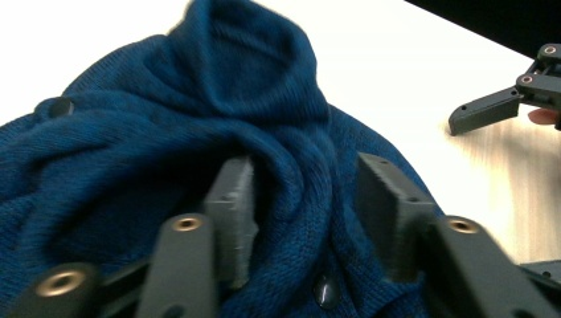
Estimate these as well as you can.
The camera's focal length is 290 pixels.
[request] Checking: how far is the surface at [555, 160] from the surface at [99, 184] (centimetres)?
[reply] 29 centimetres.
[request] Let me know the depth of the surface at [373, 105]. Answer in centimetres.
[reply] 21 centimetres.
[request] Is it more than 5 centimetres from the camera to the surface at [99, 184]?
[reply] Yes.
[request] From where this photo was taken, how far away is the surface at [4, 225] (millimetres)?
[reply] 87 millimetres.
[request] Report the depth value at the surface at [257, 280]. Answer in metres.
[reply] 0.08 metres.
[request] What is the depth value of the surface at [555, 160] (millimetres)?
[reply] 217 millimetres.
